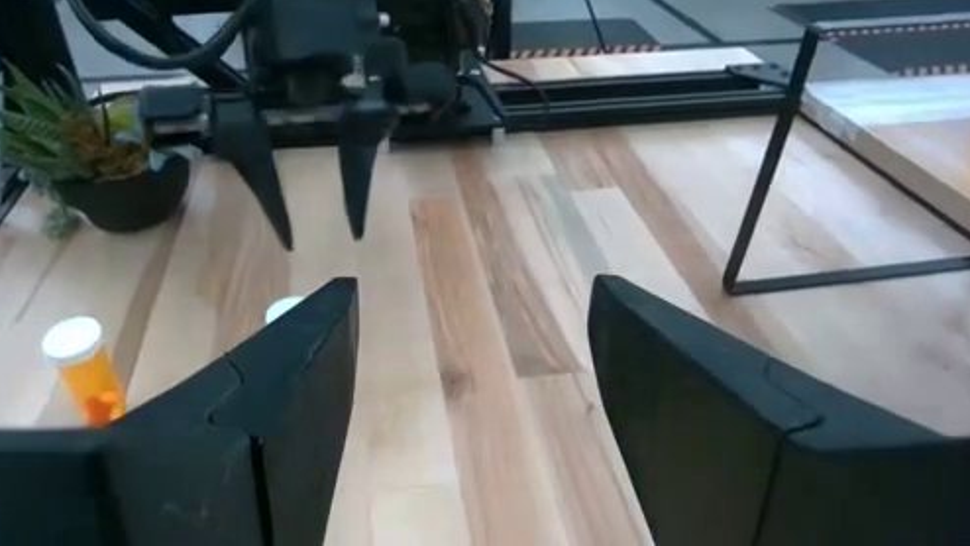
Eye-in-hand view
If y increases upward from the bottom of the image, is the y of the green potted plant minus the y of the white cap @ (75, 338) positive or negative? positive
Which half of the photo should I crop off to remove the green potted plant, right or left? left
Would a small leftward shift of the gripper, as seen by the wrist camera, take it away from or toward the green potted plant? toward
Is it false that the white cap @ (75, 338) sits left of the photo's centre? no
